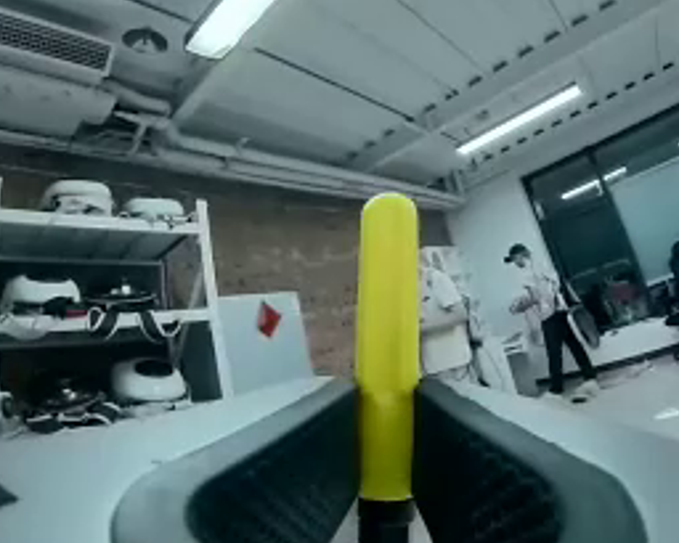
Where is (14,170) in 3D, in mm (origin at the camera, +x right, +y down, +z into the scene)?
(-1943, -502, 2024)

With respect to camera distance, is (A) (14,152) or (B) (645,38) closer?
(A) (14,152)

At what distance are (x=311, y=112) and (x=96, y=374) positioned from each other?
7.754 ft

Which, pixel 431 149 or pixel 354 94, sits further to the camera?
pixel 431 149

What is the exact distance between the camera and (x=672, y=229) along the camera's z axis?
3555 mm

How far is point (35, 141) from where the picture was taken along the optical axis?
2008 mm

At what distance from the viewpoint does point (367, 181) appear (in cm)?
367.0

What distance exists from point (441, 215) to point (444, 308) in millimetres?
3146

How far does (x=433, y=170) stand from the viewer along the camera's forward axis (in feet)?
15.909

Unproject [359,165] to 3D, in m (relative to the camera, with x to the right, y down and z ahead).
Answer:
(0.193, -1.079, 3.990)

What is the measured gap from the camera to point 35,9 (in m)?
1.516

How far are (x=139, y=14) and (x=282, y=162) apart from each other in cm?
146.1

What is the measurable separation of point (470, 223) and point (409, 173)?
1132 mm

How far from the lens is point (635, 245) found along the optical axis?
388.1 cm

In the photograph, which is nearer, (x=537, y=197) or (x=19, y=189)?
(x=19, y=189)

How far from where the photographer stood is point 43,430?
1.328 m

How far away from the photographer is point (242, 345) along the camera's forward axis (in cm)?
205.6

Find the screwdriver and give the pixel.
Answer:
(385, 345)
